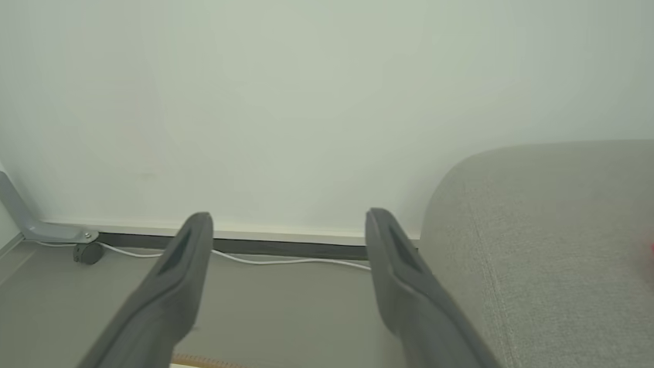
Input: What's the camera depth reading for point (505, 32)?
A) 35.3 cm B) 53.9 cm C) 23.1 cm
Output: B)
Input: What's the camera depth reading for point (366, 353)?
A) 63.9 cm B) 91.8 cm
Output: A)
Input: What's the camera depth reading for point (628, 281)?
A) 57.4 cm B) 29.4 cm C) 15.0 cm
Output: B)
